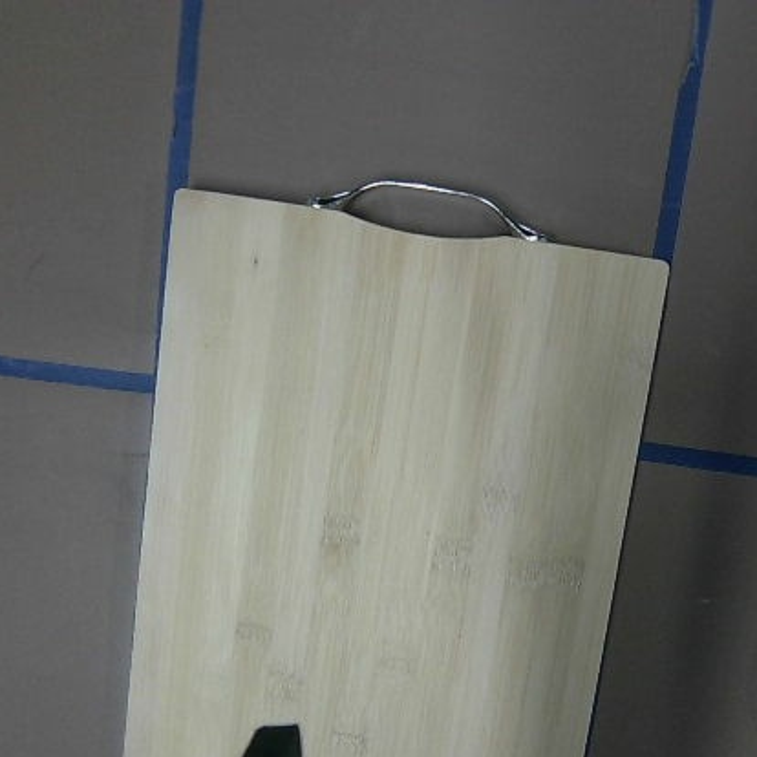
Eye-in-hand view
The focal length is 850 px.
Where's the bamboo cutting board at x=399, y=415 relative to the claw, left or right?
left
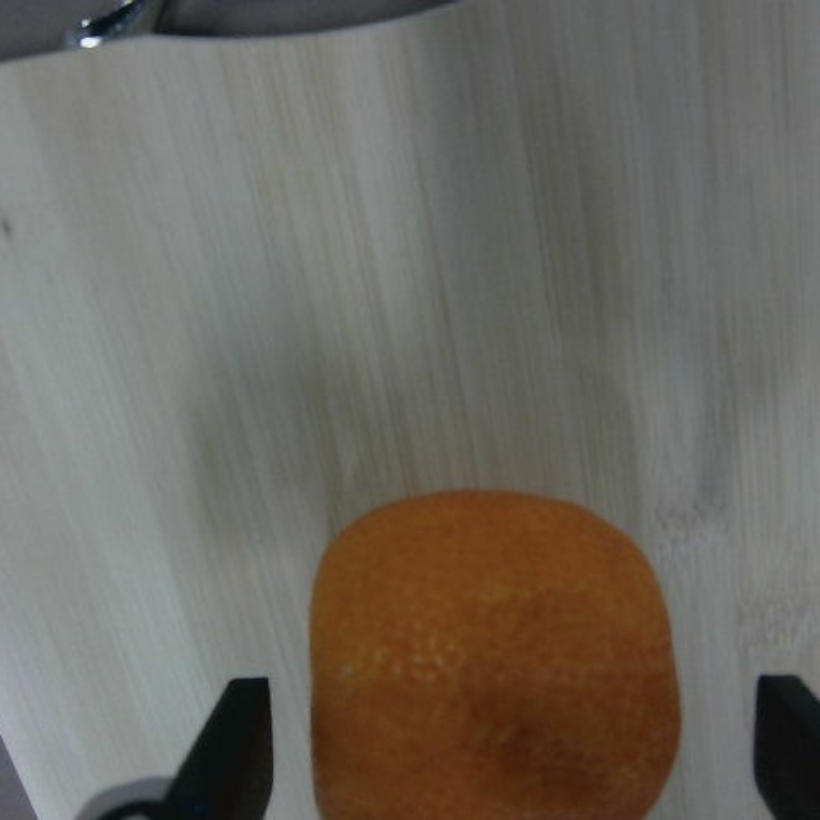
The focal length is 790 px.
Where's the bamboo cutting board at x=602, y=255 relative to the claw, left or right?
right
